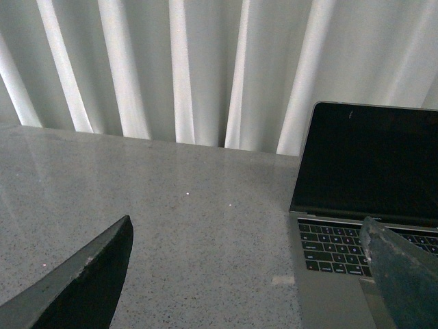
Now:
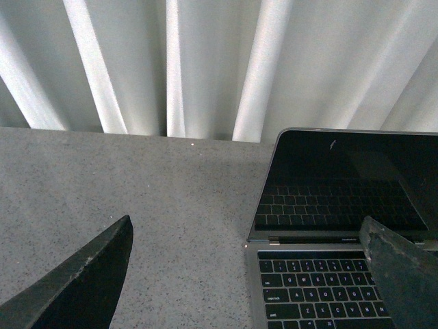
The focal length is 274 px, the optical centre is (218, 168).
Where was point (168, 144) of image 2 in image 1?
[225, 152]
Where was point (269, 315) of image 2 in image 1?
[307, 256]
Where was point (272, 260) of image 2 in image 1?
[309, 225]
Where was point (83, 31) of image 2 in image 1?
[180, 64]
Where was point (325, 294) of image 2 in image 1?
[354, 250]
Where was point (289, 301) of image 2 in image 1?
[324, 250]
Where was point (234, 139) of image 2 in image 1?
[278, 152]
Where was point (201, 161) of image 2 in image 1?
[251, 163]
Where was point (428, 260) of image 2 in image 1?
on the gripper
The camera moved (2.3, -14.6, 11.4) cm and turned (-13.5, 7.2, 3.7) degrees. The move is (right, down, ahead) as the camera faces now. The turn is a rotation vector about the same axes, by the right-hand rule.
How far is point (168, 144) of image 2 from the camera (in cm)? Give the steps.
In image 1: (225, 152)
Lens distortion: small
Without the rotation = (225, 152) rotated by (13.5, -7.2, -3.7) degrees = (187, 85)
Parallax in y = 85 - 144 = -59 px
Pixels from centre = 85 - 168 = -83 px
Depth = (focal length * move down - pixels from centre * move ahead) / parallax = (274 * (-14.6) - (-83) * 11.4) / (-59) = (-4000.4 - (-946.2)) / (-59) = -3054.2 / (-59) = 51.8 cm
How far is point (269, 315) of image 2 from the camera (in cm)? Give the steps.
In image 1: (307, 256)
Lens distortion: small
Without the rotation = (307, 256) rotated by (13.5, -7.2, -3.7) degrees = (270, 183)
Parallax in y = 183 - 315 = -132 px
Pixels from centre = 183 - 168 = 15 px
Depth = (focal length * move down - pixels from centre * move ahead) / parallax = (274 * (-14.6) - 15 * 11.4) / (-132) = (-4000.4 - 171) / (-132) = -4171.4 / (-132) = 31.6 cm
